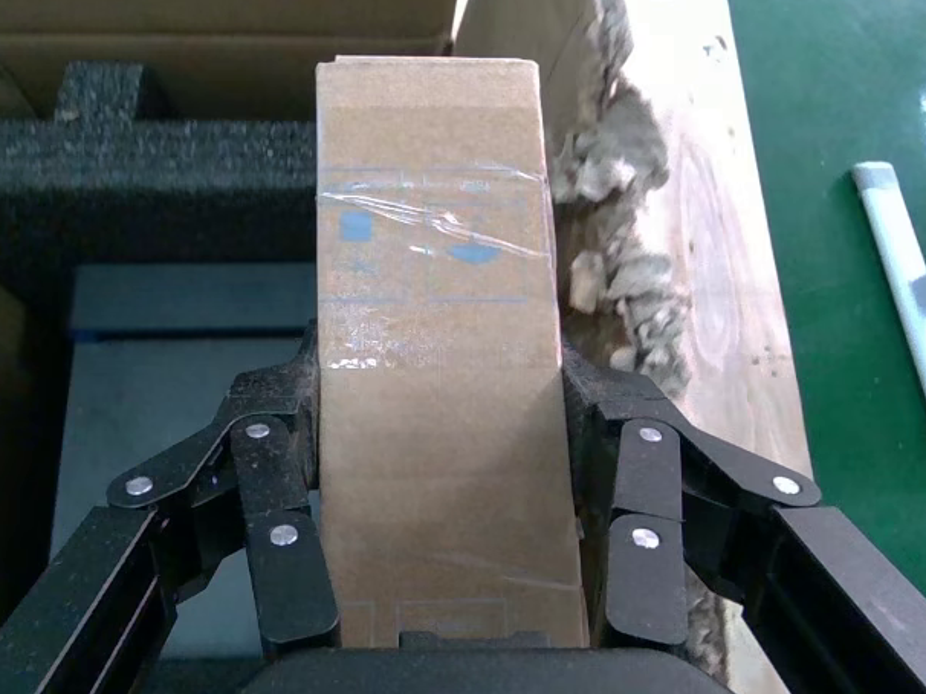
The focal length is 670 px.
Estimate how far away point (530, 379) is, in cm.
14.4
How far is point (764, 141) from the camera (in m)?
1.21
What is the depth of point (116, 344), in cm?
39.7
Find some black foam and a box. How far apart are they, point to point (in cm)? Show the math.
Black foam: pixel (107, 184), depth ≈ 32.9 cm
Box: pixel (448, 523), depth ≈ 13.9 cm
Gap across the image ≈ 19.2 cm
Depth gap = 32.9 − 13.9 = 19.0 cm
Total distance = √(gap across the image² + depth gap²) = √(19.2² + 19.0²) = 27.0 cm
